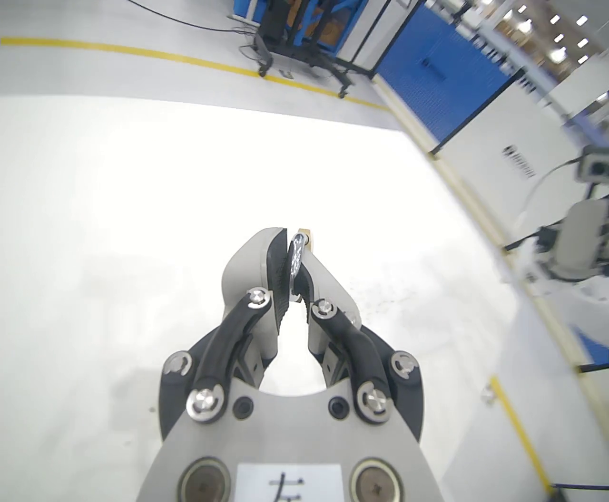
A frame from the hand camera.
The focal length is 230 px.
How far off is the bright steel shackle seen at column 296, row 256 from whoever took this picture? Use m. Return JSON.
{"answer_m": 0.112}
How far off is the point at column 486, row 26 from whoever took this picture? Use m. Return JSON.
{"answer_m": 2.274}
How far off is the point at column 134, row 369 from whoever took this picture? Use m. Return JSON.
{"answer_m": 0.171}
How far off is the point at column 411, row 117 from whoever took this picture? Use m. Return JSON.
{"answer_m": 2.915}
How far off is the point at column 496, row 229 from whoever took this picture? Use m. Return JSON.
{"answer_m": 2.515}
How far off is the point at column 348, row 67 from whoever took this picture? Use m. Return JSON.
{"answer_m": 2.875}
